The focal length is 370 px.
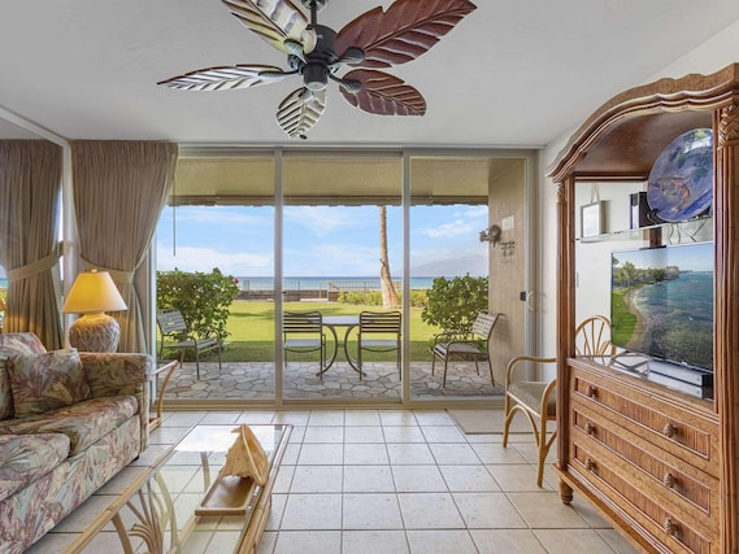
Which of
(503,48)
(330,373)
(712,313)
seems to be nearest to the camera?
(712,313)

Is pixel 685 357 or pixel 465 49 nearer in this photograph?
pixel 685 357

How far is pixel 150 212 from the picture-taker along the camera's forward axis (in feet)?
10.8

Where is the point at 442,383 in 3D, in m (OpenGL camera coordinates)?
(0.76, -1.12, -3.94)

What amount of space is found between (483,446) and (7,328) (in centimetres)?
382

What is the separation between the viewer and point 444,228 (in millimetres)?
3692

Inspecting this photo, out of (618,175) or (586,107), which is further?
(586,107)

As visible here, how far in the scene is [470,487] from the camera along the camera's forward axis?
226 cm

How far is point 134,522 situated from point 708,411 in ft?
6.88

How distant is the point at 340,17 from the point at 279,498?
8.36 ft

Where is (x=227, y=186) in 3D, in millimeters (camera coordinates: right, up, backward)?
(-1459, 932, -3738)

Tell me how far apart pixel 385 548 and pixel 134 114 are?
10.8 ft

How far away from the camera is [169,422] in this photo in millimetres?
3146

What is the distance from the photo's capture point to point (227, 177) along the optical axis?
3.72 metres

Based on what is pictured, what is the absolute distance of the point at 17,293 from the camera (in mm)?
2870

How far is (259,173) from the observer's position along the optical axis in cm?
367

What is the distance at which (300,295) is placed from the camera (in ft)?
12.8

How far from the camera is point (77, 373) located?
2.32 metres

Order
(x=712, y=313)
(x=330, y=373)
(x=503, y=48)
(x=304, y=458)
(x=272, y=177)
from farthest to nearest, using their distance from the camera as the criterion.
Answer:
(x=330, y=373) → (x=272, y=177) → (x=304, y=458) → (x=503, y=48) → (x=712, y=313)

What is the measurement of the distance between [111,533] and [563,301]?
102 inches

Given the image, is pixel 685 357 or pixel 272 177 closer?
pixel 685 357

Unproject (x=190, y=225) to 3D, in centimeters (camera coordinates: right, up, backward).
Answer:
(-178, 51, -360)

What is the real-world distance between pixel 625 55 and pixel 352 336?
3503mm
